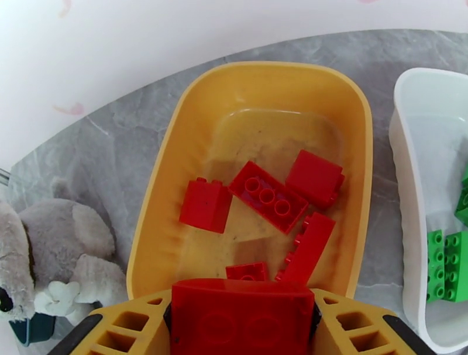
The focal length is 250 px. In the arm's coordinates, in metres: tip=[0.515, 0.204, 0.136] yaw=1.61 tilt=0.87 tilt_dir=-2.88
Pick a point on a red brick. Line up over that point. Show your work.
Red brick: pixel (243, 313)
Going straight down, the gripper lands at: (245, 301)
Gap right in the picture ≈ 0.005 m
Gap up in the picture ≈ -0.001 m
Picture right, in the arm's axes = (cos(yaw), sin(yaw)) = (cos(1.61), sin(1.61)) = (-0.039, 0.999)
Picture up, in the arm's axes = (-sin(yaw), cos(yaw)) = (-0.999, -0.039)
Move = gap right × picture right + gap up × picture up = 0.005 × (-0.039, 0.999) + (-0.001) × (-0.999, -0.039) = (0.001, 0.005) m
Target = tip + move = (0.515, 0.204) + (0.001, 0.005) = (0.516, 0.209) m
Length of the move = √(0.001² + 0.005²) = 0.005 m
Already lined up (within 0.02 m)? 0.005 < 0.02, so yes
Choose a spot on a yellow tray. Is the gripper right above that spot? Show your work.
Yellow tray: pixel (154, 204)
Going straight down, the gripper lands at: (245, 301)
Gap right in the picture ≈ -0.091 m
Gap up in the picture ≈ 0.063 m
Picture right, in the arm's axes = (cos(yaw), sin(yaw)) = (cos(1.61), sin(1.61)) = (-0.039, 0.999)
Picture up, in the arm's axes = (-sin(yaw), cos(yaw)) = (-0.999, -0.039)
Move = gap right × picture right + gap up × picture up = -0.091 × (-0.039, 0.999) + 0.063 × (-0.999, -0.039) = (-0.059, -0.093) m
Target = tip + move = (0.515, 0.204) + (-0.059, -0.093) = (0.456, 0.111) m
Length of the move = √((-0.059)² + (-0.093)²) = 0.110 m
Lined up (within 0.02 m)? 0.110 ≥ 0.02, so no
